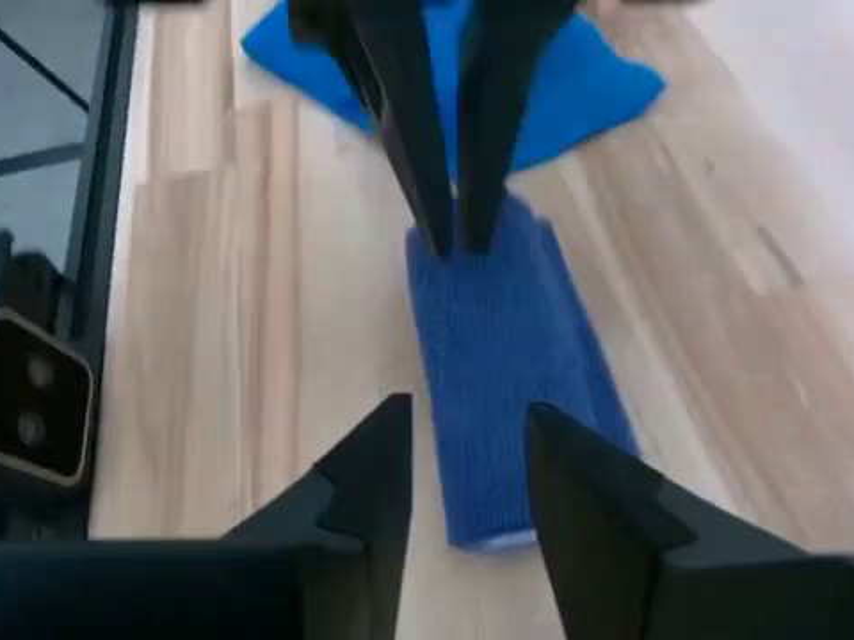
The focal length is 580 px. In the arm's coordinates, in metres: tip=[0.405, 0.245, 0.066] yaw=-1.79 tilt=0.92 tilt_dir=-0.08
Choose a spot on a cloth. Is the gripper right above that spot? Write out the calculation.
Cloth: pixel (509, 344)
Where the gripper would land: (490, 474)
Error right in the image ≈ 0.007 m
Error up in the image ≈ 0.035 m
Image right, in the arm's axes = (cos(yaw), sin(yaw)) = (cos(-1.79), sin(-1.79)) = (-0.217, -0.976)
Image up, in the arm's axes = (-sin(yaw), cos(yaw)) = (0.976, -0.217)
Move = error right × image right + error up × image up = 0.007 × (-0.217, -0.976) + 0.035 × (0.976, -0.217) = (0.033, -0.014) m
Target = tip + move = (0.405, 0.245) + (0.033, -0.014) = (0.438, 0.231) m
Length of the move = √(0.033² + (-0.014)²) = 0.036 m
Lined up (within 0.02 m)? 0.036 ≥ 0.02, so no
